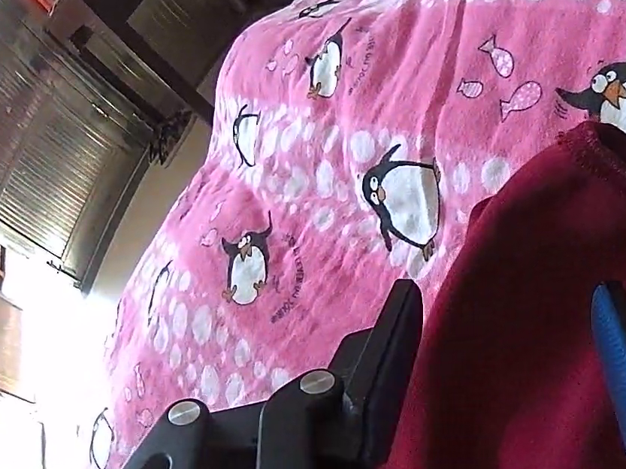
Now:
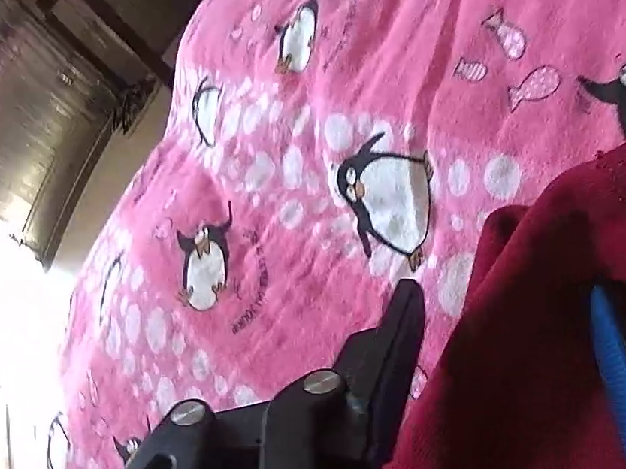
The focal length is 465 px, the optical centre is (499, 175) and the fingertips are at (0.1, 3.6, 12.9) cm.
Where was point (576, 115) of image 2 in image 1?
[555, 120]
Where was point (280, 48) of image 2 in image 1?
[311, 77]
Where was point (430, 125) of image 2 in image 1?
[437, 136]
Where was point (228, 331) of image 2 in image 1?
[268, 321]
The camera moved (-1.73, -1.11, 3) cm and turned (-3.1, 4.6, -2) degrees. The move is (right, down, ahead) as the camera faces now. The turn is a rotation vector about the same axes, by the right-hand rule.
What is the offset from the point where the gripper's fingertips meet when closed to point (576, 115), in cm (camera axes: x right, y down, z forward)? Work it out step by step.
Same point in image 1: (555, 120)
Lens distortion: small
Corrected for the turn = (555, 120) rotated by (3.1, -4.6, 2) degrees = (520, 96)
Shift in x = 520 - 576 = -56 px
Pixels from centre = 520 - 499 = 21 px
Depth = (focal length * move right - pixels from centre * move ahead) / shift = (465 * (-1.73) - 21 * 3) / (-56) = (-804.45 - 63) / (-56) = -867.45 / (-56) = 15.5 cm
Right of the camera = (x - centre x) * depth / focal length = (576 - 499) * 15.5 / 465 = 2.6 cm
Down from the camera = (y - centre y) * depth / focal length = (115 - 175) * 15.5 / 465 = -2.0 cm
From the fingertips = (right, down, depth) - fingertips = (2.6, -2.0, 15.5) - (0.1, 3.6, 12.9) = (2.5, -5.6, 2.6) cm
If I closed now, would that point be between the fingertips? no
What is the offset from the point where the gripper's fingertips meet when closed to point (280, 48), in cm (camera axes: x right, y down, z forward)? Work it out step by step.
Same point in image 1: (311, 77)
Lens distortion: too large to triangulate
Estimated depth ~ 23.1 cm
Right of the camera ~ -12.1 cm
Down from the camera ~ -7.1 cm
From the fingertips = (right, down, depth) - fingertips = (-12.1, -7.1, 23.1) - (0.1, 3.6, 12.9) = (-12.2, -10.7, 10.2) cm
If I closed now, would that point be between the fingertips? no
